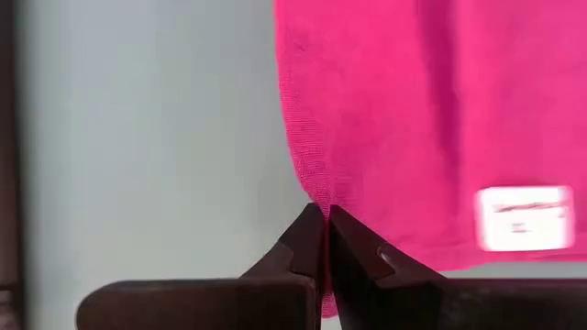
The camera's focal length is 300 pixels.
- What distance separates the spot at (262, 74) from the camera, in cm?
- Roughly 18.3 centimetres.
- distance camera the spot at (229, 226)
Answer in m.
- 0.189 metres.
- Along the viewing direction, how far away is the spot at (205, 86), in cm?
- About 18.9 centimetres.
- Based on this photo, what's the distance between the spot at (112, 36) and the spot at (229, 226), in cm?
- 14.9 centimetres
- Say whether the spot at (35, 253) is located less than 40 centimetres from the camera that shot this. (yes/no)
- Yes
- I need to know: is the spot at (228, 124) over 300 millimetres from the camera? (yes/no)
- No
